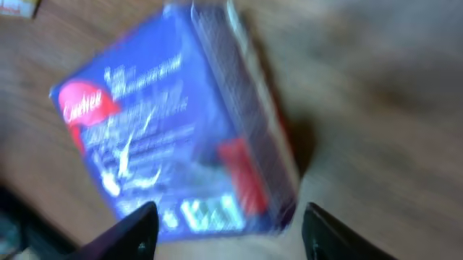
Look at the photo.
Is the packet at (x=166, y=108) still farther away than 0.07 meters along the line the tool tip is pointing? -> No.
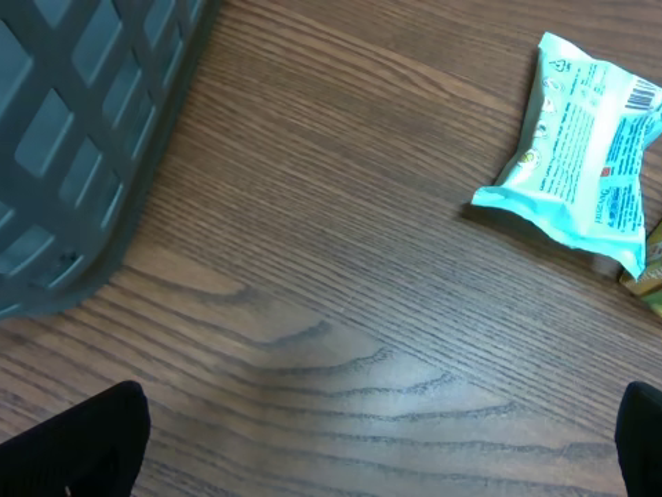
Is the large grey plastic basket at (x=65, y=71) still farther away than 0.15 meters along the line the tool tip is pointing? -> No.
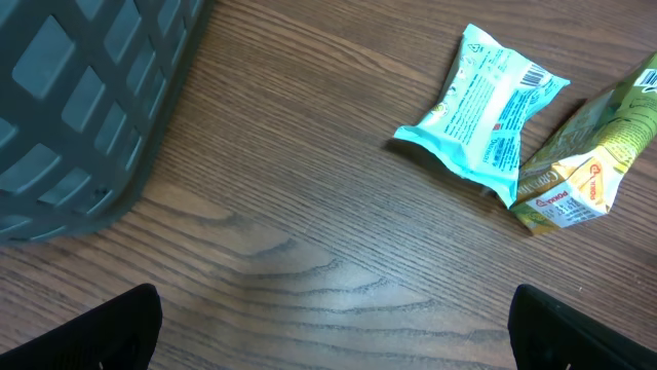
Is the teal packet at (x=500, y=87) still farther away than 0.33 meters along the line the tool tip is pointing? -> No.
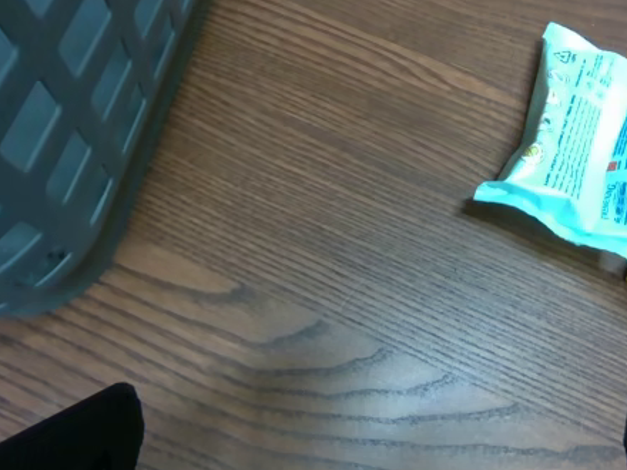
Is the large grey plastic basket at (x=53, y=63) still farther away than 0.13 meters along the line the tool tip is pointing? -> No.
